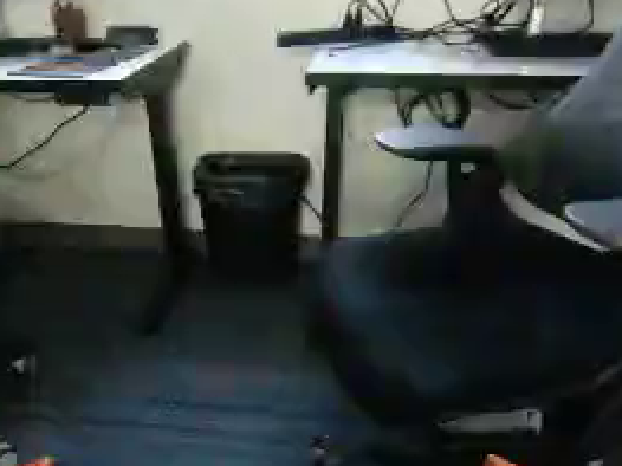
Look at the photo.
Which is closest to the camera between the point at <91, 98> and the point at <294, 24>? -> point at <91, 98>
What is the distance between the camera and the waste bin? Answer in m. -> 1.87
Estimate the distance between the camera and the point at <162, 261>. Answer in m. -> 2.11
